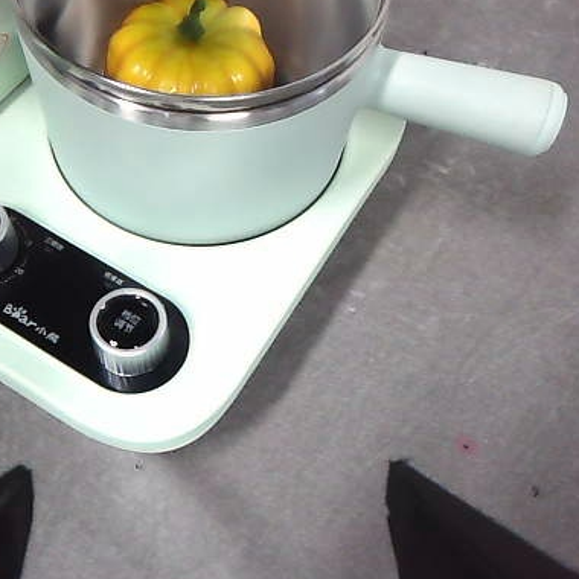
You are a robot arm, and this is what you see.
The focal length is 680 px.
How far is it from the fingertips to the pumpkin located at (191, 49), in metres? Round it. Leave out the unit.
0.25
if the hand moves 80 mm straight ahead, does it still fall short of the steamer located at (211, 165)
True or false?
True.
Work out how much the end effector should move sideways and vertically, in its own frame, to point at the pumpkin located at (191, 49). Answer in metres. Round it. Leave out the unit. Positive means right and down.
(-0.01, -0.07)
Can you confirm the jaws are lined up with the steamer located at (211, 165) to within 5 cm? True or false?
True.
